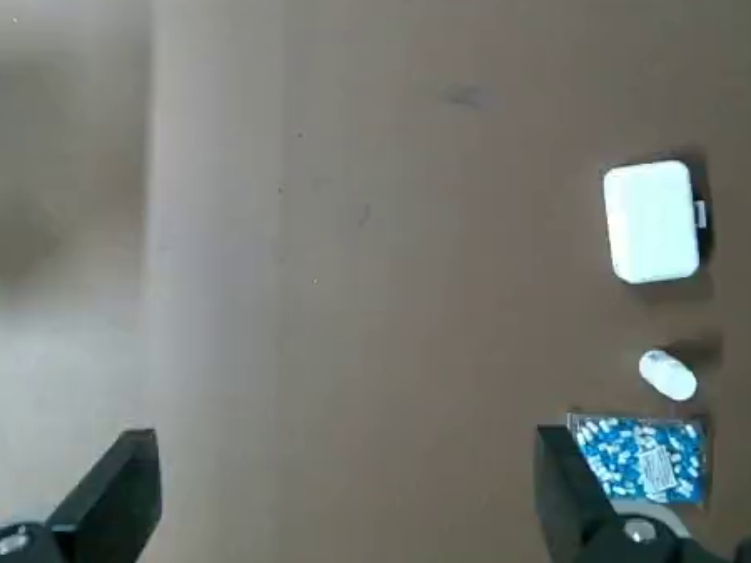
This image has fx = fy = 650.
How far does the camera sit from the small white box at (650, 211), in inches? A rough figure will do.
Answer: approx. 23 in
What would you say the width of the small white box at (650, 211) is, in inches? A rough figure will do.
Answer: approx. 3 in
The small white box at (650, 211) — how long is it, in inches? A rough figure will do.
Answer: approx. 4 in
